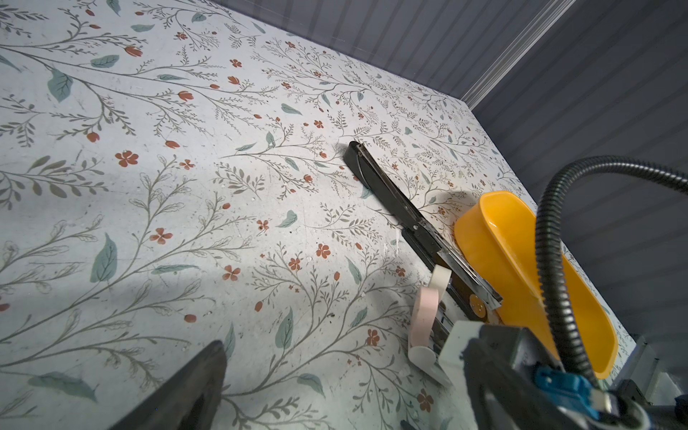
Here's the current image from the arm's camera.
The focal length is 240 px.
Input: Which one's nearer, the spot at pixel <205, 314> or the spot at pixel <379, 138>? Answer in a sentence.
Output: Depth-wise, of the spot at pixel <205, 314> and the spot at pixel <379, 138>, the nearer is the spot at pixel <205, 314>.
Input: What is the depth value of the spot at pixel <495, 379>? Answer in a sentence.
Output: The estimated depth of the spot at pixel <495, 379> from the camera is 7.6 cm.
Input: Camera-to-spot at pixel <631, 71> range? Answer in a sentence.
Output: The z-distance from the camera to the spot at pixel <631, 71> is 54.1 cm.
